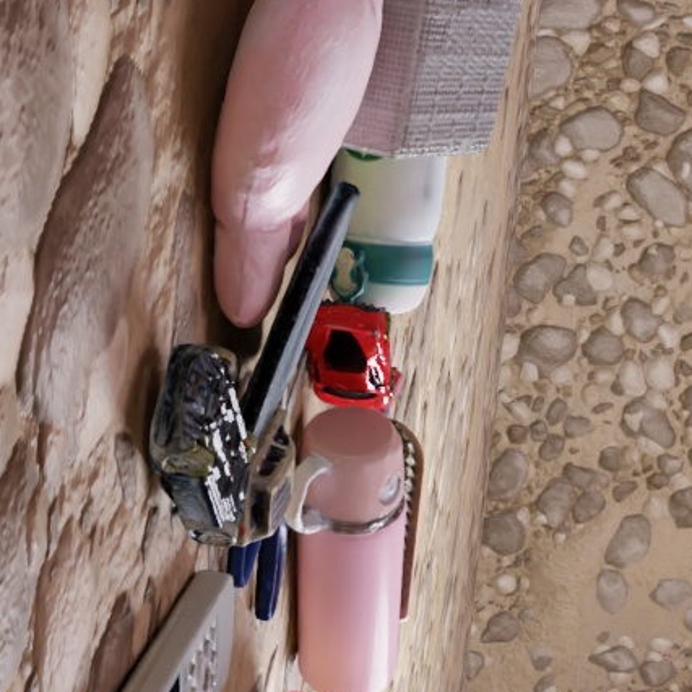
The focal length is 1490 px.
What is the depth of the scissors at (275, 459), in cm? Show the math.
Edges: (300, 358), (275, 615)
Physical size across the view ≈ 13.4 cm
Apparent size = √((300 - 275)² + (615 - 358)²) = 258 px
Depth = focal length · physical size / apparent size = 1490 · 13.4 / 258 = 77.4 cm
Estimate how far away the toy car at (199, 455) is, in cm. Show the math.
Edges: (199, 343), (199, 542)
Physical size across the view ≈ 7.6 cm
Apparent size = 542 - 343 = 199 px
Depth = focal length · physical size / apparent size = 1490 · 7.6 / 199 = 56.9 cm
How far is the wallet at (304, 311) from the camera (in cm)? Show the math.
Edges: (350, 183), (248, 434)
Physical size across the view ≈ 12.2 cm
Apparent size = √((350 - 248)² + (434 - 183)²) = 271 px
Depth = focal length · physical size / apparent size = 1490 · 12.2 / 271 = 67.1 cm
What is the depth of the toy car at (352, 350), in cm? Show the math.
Edges: (351, 303), (351, 407)
Physical size across the view ≈ 6.0 cm
Apparent size = 407 - 303 = 104 px
Depth = focal length · physical size / apparent size = 1490 · 6.0 / 104 = 86.0 cm
